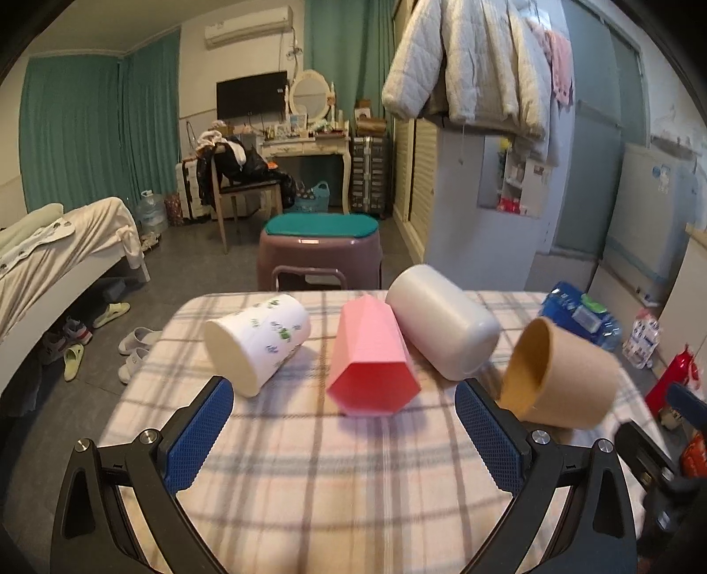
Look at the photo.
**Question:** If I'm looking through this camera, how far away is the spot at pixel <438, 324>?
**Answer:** 21.5 cm

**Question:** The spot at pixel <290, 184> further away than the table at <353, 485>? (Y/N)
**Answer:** Y

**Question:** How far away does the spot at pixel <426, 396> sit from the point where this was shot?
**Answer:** 21.6 cm

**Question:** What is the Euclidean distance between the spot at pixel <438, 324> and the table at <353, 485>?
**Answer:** 14.1 cm

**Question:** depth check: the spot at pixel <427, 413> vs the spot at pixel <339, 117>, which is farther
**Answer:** the spot at pixel <339, 117>

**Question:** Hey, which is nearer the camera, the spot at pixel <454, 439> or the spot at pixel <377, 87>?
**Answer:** the spot at pixel <454, 439>

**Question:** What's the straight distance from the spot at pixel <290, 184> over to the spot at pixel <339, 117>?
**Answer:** 107.7 cm

